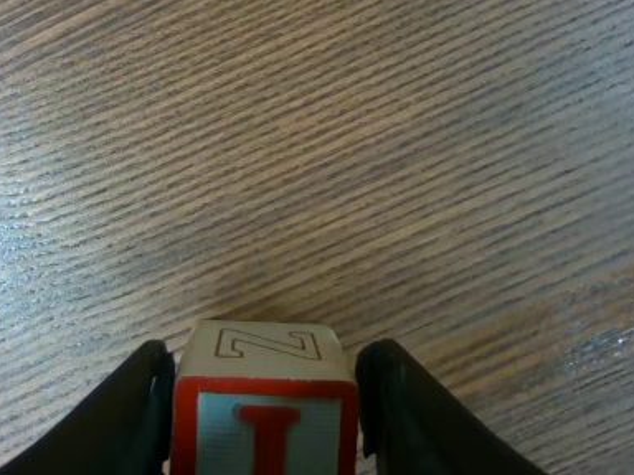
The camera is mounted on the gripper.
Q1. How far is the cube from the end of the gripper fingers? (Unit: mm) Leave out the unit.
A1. 14

